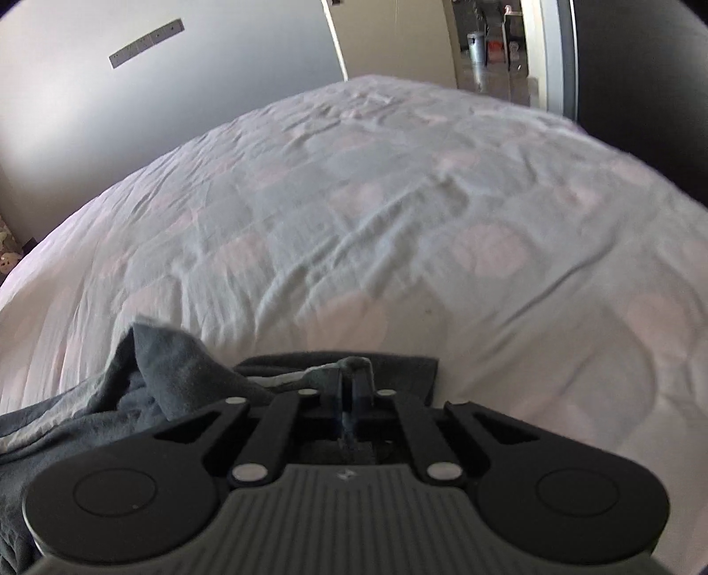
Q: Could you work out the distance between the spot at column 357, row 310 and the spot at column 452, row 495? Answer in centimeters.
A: Straight line: 22.4cm.
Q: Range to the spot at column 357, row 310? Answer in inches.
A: It's about 10.7in away.
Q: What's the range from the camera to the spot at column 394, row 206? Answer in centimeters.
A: 35.6cm, roughly.
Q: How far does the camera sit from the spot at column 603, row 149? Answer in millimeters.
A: Its depth is about 365mm.
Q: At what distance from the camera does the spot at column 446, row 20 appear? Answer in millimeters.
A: 1462mm or so.
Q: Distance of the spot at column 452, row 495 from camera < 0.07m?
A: Yes
